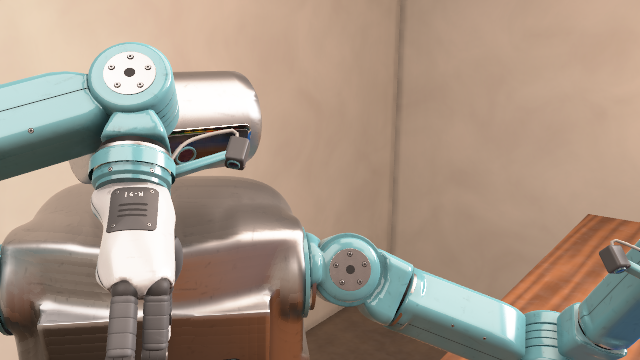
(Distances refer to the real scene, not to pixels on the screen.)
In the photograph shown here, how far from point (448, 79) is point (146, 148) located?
8.769 feet

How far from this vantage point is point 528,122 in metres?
2.76

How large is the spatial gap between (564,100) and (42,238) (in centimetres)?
245.9

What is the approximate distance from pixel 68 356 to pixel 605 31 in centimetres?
250.0

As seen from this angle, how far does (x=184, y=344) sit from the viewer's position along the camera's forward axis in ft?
2.37

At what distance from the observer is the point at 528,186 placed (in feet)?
9.23

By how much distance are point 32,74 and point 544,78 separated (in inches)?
83.74

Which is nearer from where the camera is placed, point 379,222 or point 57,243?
point 57,243

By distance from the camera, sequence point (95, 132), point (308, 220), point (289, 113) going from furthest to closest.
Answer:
1. point (308, 220)
2. point (289, 113)
3. point (95, 132)

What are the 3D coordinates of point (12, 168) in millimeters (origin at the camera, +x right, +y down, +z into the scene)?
(-243, -9, 463)

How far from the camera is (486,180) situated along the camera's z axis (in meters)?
2.93

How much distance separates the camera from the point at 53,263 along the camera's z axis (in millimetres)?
689

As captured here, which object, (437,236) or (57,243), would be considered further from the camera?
(437,236)

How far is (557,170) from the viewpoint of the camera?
2719 mm

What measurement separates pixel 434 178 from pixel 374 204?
0.35 m

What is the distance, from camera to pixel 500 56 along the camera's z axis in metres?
2.78

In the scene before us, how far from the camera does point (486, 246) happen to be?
9.823 ft

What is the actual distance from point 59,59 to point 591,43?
2128 mm

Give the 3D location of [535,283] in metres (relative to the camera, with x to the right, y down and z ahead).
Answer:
(0.508, 0.244, 1.379)

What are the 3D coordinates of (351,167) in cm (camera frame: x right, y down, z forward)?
(15.5, -6.1, 287.7)

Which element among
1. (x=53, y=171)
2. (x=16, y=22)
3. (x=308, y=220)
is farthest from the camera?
(x=308, y=220)

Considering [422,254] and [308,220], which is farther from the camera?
[422,254]

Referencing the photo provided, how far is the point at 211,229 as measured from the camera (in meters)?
0.73
